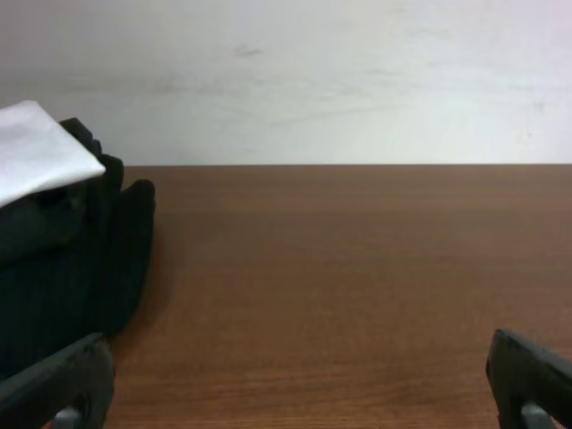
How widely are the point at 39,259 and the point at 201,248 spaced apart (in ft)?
0.549

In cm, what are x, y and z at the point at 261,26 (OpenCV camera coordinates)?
(-3.3, -25.6, 52.9)

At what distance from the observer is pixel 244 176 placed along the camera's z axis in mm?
589

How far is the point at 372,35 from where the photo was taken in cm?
53.4

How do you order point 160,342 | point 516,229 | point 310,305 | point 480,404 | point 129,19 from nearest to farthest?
point 480,404, point 160,342, point 310,305, point 516,229, point 129,19

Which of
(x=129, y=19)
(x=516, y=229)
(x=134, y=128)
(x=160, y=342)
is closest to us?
(x=160, y=342)

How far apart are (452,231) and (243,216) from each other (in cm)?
25.6

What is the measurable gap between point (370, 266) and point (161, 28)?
421 mm

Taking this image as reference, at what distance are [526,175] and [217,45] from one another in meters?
0.506

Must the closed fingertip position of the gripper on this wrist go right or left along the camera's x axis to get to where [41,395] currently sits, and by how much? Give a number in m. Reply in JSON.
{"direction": "left", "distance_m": 0.048}

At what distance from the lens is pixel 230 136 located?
60.5 centimetres

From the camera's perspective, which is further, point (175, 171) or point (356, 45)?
point (175, 171)

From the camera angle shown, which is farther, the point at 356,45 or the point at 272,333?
the point at 356,45

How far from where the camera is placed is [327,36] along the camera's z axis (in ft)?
1.756

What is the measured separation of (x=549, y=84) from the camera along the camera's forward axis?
1.856 feet

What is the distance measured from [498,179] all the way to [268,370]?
0.479m

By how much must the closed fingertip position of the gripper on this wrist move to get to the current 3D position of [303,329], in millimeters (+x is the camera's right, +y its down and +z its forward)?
(11, 63, 232)

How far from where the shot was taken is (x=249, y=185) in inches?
22.25

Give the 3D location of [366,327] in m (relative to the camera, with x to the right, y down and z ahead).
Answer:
(0.069, 0.097, 0.328)

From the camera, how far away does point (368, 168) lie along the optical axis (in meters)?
0.614

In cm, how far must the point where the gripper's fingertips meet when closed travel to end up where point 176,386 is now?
22.3

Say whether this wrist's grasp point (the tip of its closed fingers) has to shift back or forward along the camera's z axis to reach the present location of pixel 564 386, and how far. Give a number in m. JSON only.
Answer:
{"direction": "back", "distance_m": 0.029}

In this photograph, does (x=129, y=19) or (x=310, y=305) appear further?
(x=129, y=19)

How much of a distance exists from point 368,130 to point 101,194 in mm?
392

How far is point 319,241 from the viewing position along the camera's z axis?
0.441m

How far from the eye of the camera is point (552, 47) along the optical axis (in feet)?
1.773

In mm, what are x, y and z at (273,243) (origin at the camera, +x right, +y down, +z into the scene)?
(-13, 33, 438)
